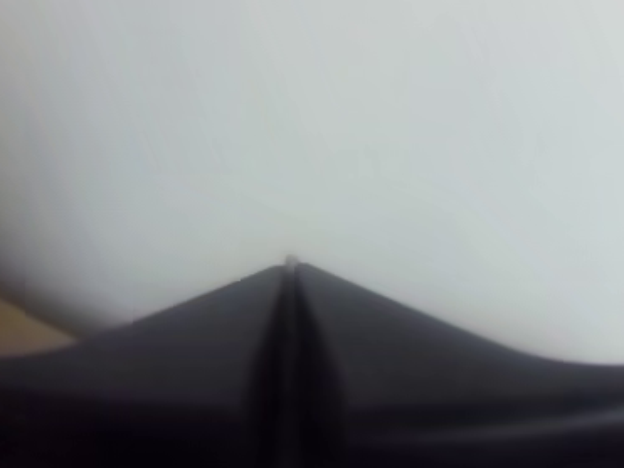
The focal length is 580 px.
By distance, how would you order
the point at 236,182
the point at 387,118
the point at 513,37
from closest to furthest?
1. the point at 513,37
2. the point at 387,118
3. the point at 236,182

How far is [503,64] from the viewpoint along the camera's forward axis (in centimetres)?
46.2

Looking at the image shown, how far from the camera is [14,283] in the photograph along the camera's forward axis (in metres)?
0.753

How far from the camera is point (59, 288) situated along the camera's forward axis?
0.728 metres

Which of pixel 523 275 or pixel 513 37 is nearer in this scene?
pixel 513 37

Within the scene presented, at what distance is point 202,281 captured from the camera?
0.656 metres

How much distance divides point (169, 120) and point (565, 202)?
399 mm

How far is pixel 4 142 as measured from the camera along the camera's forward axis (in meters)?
0.638

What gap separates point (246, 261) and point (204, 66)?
0.706 feet

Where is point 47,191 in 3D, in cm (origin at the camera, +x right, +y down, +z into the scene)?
(-32.1, -4.3, 65.4)

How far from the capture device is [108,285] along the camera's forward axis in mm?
698

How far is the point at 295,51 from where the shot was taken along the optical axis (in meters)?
0.500

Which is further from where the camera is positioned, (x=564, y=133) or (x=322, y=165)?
(x=322, y=165)

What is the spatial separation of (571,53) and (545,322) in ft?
0.935

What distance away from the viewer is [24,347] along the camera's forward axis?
560mm

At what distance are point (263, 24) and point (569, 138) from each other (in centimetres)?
29.7

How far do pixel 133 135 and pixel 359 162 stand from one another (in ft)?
0.785

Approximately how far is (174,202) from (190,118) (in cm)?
10.1

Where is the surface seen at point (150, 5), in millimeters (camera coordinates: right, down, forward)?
(-157, -216, 510)

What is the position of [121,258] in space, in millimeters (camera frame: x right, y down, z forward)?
(-227, 34, 671)

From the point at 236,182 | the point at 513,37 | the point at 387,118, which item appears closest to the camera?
the point at 513,37

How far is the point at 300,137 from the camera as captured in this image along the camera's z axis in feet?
1.771

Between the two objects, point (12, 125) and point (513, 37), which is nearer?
point (513, 37)
